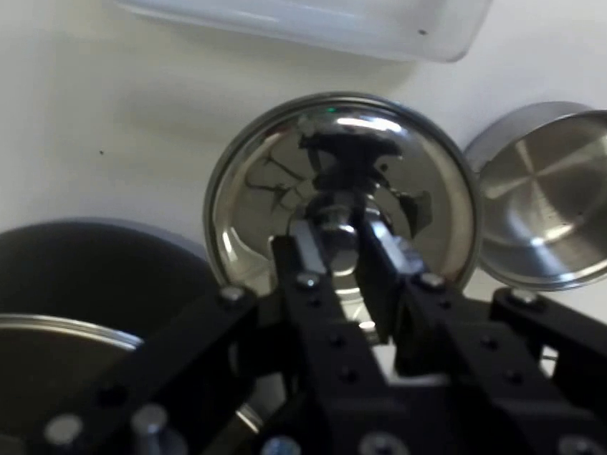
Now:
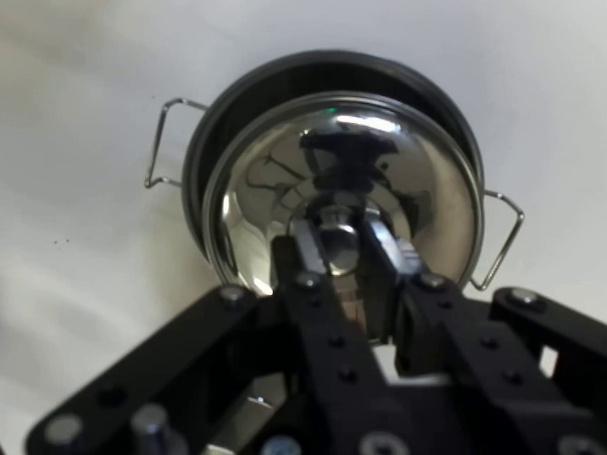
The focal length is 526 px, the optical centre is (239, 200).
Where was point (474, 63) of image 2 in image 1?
out of view
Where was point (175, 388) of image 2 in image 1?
on the gripper
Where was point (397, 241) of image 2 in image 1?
moved
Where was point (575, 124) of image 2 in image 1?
out of view
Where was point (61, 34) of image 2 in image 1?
hidden
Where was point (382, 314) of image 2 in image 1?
on the gripper
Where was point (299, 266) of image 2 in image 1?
on the gripper
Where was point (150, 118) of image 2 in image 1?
hidden
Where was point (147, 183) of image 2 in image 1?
hidden
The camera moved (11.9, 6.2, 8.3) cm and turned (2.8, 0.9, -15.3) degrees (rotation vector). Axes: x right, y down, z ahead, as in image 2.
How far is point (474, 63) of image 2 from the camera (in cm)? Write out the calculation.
In image 1: out of view, so can't triangulate
Estimated depth: about 19.2 cm
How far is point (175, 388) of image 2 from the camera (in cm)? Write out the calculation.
In image 1: it moves with the camera, so can't triangulate
Estimated depth: about 9.3 cm
